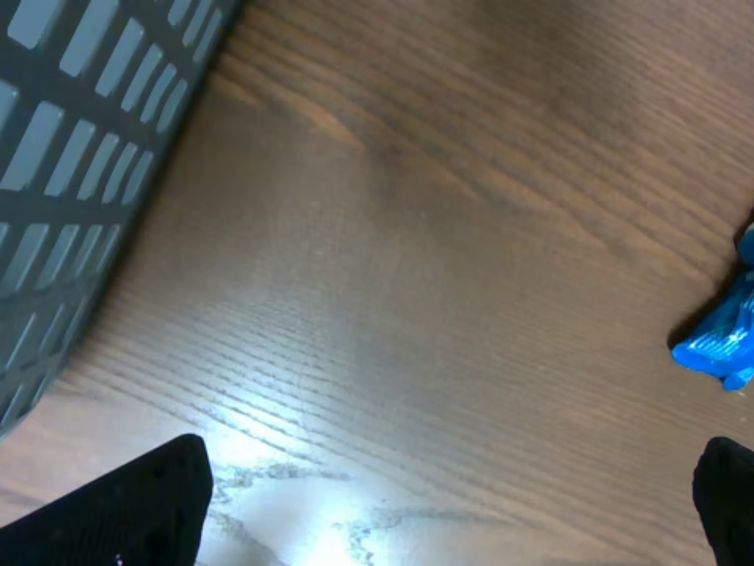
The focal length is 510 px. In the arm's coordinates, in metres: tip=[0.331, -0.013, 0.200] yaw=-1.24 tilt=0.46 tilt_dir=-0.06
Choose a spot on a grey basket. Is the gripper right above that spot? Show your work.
Grey basket: pixel (74, 71)
Spot straight below the gripper: (379, 331)
Error right in the image ≈ -0.105 m
Error up in the image ≈ 0.100 m
Image right, in the arm's axes = (cos(yaw), sin(yaw)) = (cos(-1.24), sin(-1.24)) = (0.325, -0.946)
Image up, in the arm's axes = (-sin(yaw), cos(yaw)) = (0.946, 0.325)
Move = error right * image right + error up * image up = -0.105 * (0.325, -0.946) + 0.100 * (0.946, 0.325) = (0.060, 0.132) m
Goal = tip + move = (0.331, -0.013) + (0.060, 0.132) = (0.391, 0.119) m
Length of the move = sqrt(0.060^2 + 0.132^2) = 0.145 m
Lined up (within 0.02 m)? 0.145 >= 0.02, so no
